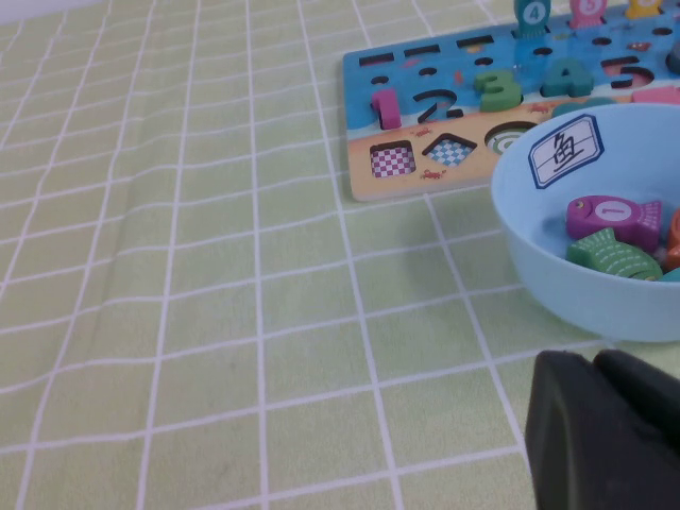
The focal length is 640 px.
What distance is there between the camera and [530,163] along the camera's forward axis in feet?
1.007

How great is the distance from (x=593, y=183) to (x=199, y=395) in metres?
0.214

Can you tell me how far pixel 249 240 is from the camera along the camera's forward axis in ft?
1.172

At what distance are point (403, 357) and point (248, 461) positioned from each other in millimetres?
77

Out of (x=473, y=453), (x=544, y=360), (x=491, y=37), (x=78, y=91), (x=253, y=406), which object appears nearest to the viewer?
(x=544, y=360)

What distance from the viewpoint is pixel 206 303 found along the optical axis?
326 mm

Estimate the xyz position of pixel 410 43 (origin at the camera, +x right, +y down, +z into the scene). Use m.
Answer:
(0.053, -0.166, 0.493)

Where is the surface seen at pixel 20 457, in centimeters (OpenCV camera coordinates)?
(-13.6, 8.3, 27.6)

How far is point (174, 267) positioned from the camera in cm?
35.2

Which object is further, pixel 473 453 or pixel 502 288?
pixel 502 288

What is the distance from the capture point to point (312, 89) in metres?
0.476

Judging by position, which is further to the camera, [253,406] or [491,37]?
[491,37]

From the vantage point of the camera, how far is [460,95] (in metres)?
0.423

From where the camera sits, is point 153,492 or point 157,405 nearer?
point 153,492

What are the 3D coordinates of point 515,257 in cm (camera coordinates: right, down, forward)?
(7.2, -0.2, 26.8)

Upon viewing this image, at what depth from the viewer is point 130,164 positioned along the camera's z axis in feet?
1.461

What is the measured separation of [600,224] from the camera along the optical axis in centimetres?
29.3

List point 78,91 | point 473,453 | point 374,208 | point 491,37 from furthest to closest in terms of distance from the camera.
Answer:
point 78,91 → point 491,37 → point 374,208 → point 473,453

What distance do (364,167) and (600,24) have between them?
21.9 cm

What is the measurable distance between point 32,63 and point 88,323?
1.328 ft

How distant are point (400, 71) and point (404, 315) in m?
0.230

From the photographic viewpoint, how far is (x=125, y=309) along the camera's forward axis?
0.333 meters

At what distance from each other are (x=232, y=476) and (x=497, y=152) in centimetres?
23.4
